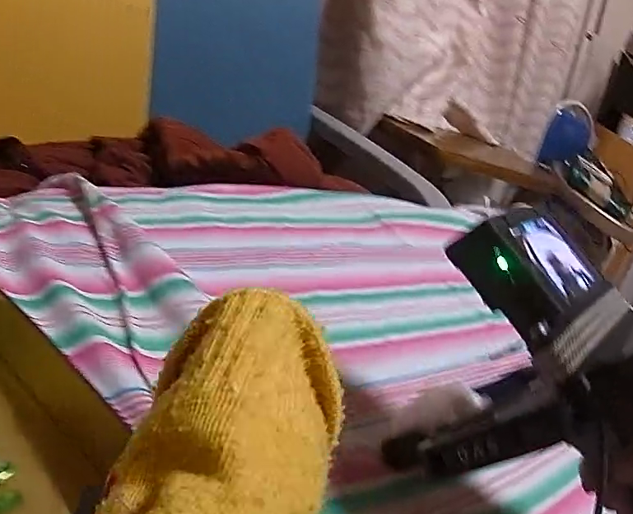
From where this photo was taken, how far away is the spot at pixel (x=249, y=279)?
around 41.2 cm
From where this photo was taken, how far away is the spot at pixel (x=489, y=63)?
around 145.5 cm
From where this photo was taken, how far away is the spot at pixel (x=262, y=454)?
around 8.0 cm
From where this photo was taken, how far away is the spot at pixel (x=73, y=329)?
around 27.8 cm
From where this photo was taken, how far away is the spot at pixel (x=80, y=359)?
around 26.2 cm
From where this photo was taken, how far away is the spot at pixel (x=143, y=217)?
around 45.3 cm
